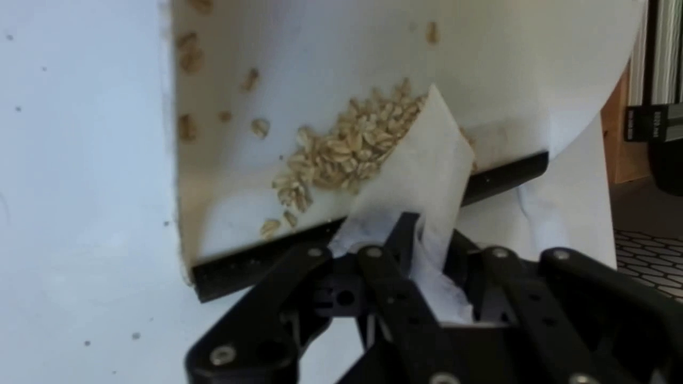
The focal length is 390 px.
The spot at (643, 56) is farther from the camera than the spot at (315, 111) by 23.3 cm.
The spot at (375, 100) is farther from the camera than the spot at (109, 354) by 3.3 cm.
The white sheet @ (421, 160) has a depth from the camera of 16.8 cm.
In this image, the depth of the spot at (370, 71) is roughly 16.4 cm.
The spot at (265, 319) has a depth from the camera of 9.4 cm.
